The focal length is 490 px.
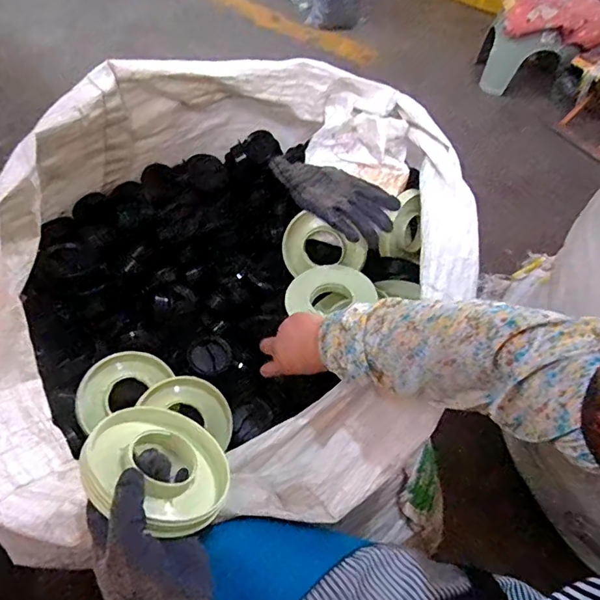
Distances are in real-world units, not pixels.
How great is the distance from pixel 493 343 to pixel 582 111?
2.156m

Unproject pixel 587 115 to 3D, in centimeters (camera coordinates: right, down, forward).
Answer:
(121.2, -77.6, 204.8)

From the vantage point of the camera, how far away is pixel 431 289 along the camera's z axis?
1.994 ft

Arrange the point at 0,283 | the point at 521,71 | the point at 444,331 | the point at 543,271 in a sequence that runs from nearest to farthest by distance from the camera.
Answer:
1. the point at 444,331
2. the point at 0,283
3. the point at 543,271
4. the point at 521,71

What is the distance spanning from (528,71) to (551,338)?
2.265 metres

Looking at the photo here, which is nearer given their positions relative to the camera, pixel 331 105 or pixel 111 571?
pixel 111 571

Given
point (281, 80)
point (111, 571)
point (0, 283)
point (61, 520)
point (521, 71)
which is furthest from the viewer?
point (521, 71)

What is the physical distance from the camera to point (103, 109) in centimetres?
63.9

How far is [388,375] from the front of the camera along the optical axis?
49.3cm

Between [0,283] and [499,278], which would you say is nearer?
[0,283]

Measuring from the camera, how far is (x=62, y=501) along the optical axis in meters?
0.495

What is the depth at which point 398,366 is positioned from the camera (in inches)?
18.37

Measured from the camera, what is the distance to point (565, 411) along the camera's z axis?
1.029ft

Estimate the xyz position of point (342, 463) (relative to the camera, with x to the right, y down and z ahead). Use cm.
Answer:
(4.6, 17.7, 53.0)

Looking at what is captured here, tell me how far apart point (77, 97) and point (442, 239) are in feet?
1.613

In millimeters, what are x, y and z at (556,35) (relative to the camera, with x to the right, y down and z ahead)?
(1036, -1070, 1969)

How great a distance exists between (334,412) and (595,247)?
1.247 feet

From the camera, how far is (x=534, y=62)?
82.52 inches

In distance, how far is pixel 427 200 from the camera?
0.708 metres

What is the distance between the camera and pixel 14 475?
0.510 m

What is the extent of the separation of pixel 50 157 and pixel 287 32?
2.056m

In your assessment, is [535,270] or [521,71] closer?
[535,270]

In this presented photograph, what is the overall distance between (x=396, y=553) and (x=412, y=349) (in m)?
0.203
